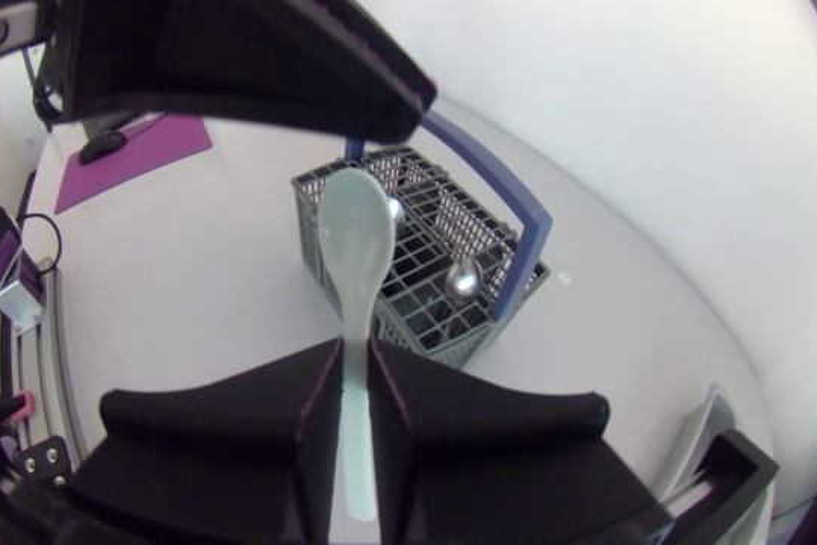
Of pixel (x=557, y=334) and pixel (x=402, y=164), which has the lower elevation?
pixel (x=557, y=334)
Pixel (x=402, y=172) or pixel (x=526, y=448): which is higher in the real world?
pixel (x=526, y=448)
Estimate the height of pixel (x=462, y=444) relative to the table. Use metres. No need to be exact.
0.28
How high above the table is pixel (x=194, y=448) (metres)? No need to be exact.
0.27
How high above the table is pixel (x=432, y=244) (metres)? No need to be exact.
0.12
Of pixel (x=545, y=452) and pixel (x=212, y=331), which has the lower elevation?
pixel (x=212, y=331)
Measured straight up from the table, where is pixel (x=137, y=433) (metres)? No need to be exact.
0.27
